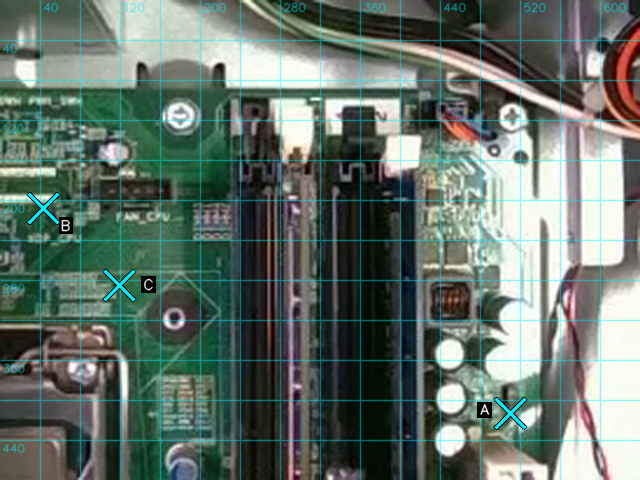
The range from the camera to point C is 0.197 metres.
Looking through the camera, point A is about 0.207 metres away.
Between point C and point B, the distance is 0.023 metres.
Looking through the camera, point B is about 0.194 metres away.
